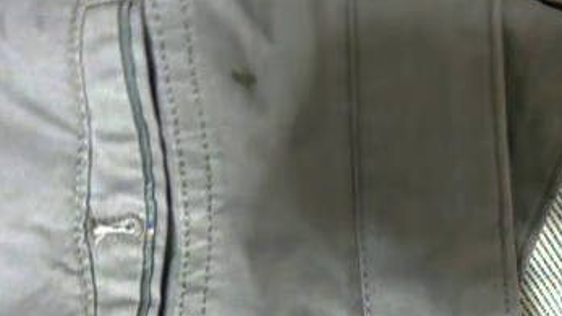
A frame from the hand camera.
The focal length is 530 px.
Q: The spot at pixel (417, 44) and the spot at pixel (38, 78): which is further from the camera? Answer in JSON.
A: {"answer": "spot at pixel (38, 78)"}
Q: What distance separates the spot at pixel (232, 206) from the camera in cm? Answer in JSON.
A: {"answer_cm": 16.8}
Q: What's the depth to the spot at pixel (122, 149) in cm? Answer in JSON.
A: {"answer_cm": 18.0}
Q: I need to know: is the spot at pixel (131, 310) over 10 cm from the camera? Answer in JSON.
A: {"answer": true}
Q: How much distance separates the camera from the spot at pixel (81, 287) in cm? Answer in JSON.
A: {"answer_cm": 18.4}
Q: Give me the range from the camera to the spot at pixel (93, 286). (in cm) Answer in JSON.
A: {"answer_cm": 18.2}
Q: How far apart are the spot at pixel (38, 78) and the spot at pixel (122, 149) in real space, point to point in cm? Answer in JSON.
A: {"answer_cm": 4.2}
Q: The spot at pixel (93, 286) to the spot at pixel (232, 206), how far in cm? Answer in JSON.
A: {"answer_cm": 5.8}
